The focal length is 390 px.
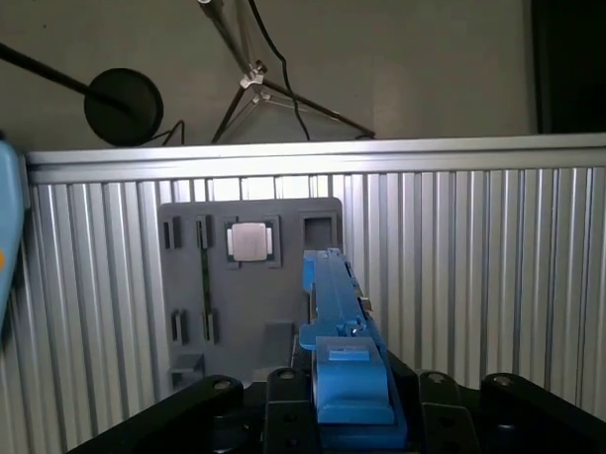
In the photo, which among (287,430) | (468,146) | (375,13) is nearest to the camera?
(287,430)

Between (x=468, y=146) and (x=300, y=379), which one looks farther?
(x=468, y=146)

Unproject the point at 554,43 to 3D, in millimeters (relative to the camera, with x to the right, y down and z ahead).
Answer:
(729, -535, 1125)

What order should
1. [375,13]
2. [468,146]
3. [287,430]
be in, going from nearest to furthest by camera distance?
[287,430]
[468,146]
[375,13]

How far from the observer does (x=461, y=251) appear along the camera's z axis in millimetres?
452

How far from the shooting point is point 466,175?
450mm

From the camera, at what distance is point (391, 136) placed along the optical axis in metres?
1.242

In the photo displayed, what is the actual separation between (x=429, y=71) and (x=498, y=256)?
95.1 centimetres

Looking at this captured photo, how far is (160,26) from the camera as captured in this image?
1.241 m

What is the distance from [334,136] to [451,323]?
34.30 inches

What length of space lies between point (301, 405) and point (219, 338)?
1.249ft

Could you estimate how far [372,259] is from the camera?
17.82 inches

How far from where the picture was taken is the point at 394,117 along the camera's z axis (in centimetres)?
123.7

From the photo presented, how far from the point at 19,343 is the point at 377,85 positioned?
1122mm

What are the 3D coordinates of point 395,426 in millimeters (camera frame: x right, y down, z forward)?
(24, 52, 101)

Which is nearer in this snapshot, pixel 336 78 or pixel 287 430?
pixel 287 430

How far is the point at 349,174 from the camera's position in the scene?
44.8cm

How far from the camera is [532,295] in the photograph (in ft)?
1.494

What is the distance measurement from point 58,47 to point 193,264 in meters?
1.206

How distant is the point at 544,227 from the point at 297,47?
1.005 m

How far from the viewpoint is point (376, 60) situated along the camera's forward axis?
1228 mm

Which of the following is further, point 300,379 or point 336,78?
point 336,78

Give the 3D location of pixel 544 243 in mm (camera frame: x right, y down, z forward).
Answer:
(281, 20, 450)
